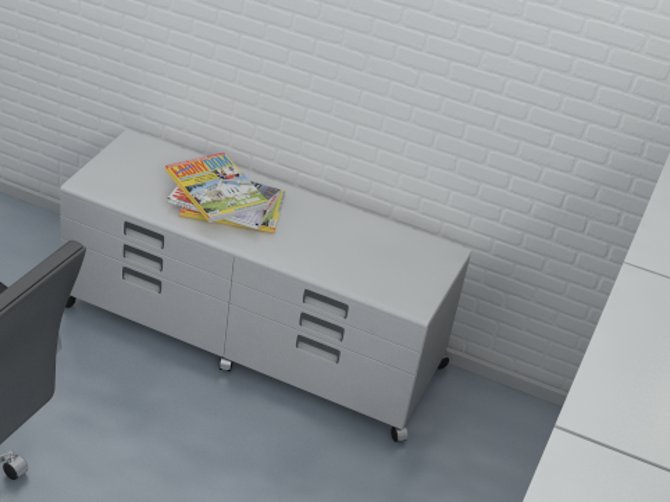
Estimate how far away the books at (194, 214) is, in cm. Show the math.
Opposite edges: (181, 200), (278, 218)
Actual span ~ 30.9 cm
Apparent span = sqrt((278 - 181)**2 + (218 - 200)**2) = 99 px
Focal length ~ 1230 px
Depth = focal length * actual span / apparent span = 1230 * 30.9 / 99 = 383.9 cm
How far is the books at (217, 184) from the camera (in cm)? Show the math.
Opposite edges: (189, 159), (255, 224)
Actual span ~ 28.9 cm
Apparent span = sqrt((255 - 189)**2 + (224 - 159)**2) = 93 px
Depth = focal length * actual span / apparent span = 1230 * 28.9 / 93 = 382.2 cm
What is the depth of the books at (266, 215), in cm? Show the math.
Opposite edges: (170, 192), (279, 211)
Actual span ~ 34.6 cm
Apparent span = sqrt((279 - 170)**2 + (211 - 192)**2) = 111 px
Depth = focal length * actual span / apparent span = 1230 * 34.6 / 111 = 383.4 cm
